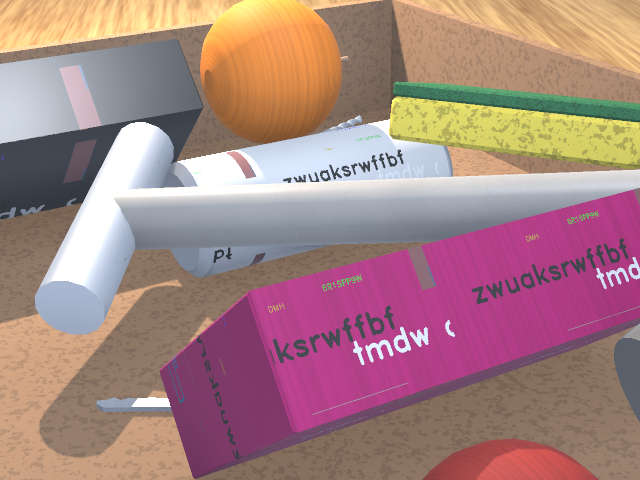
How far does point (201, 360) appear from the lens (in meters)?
0.321

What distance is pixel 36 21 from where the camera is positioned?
970 millimetres

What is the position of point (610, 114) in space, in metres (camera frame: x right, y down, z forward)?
(0.113, -0.049, 0.420)

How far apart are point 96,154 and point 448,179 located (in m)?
0.193

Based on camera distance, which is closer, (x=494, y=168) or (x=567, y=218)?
(x=567, y=218)

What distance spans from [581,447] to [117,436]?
160 millimetres

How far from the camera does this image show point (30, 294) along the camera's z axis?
477 millimetres

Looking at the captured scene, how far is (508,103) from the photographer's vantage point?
1.431ft

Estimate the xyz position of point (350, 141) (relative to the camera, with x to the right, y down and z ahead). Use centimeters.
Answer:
(1.4, -4.6, 50.1)

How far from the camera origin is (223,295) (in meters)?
0.473

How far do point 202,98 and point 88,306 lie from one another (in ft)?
0.885

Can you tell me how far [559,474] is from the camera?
259 mm

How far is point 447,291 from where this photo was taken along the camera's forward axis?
0.301 metres

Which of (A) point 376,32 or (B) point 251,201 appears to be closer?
(B) point 251,201

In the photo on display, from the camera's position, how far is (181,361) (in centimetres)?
33.8

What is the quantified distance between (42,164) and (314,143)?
0.426 ft

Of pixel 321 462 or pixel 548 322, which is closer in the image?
pixel 548 322
